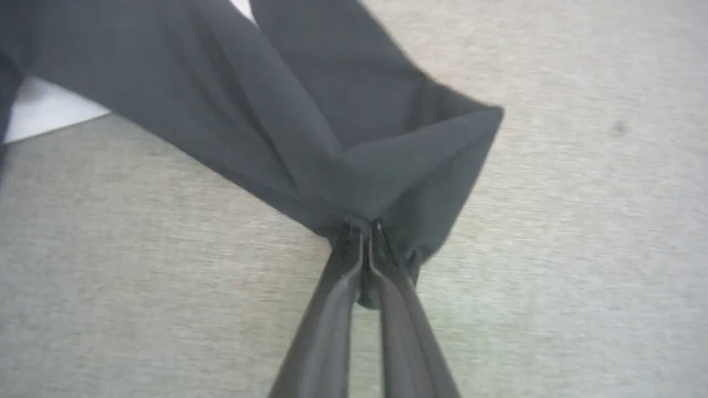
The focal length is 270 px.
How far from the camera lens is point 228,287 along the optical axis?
0.392 ft

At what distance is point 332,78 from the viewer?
13.8 centimetres

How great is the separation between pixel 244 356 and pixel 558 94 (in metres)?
0.195

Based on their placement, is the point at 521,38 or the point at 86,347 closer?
the point at 86,347

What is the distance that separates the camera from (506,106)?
0.433 feet

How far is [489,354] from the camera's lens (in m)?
0.119

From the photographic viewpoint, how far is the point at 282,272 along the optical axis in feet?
0.399

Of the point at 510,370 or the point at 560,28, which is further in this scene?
the point at 560,28

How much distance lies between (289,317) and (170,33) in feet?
0.500

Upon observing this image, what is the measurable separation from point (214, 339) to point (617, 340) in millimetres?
185

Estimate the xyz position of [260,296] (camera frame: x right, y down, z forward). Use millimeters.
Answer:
(-41, 43, 119)

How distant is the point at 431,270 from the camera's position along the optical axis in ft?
0.398

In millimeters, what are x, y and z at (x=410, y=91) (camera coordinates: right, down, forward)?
(29, -54, 138)

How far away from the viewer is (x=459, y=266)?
0.122 m

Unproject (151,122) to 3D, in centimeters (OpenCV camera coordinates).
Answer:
(-9.9, -3.7, 13.0)

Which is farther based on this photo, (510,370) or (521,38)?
(521,38)

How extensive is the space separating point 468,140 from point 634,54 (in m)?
0.122

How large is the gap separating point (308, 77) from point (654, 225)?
0.193 m

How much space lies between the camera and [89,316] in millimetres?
114

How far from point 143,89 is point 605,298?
0.247m

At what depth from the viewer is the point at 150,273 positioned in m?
0.119
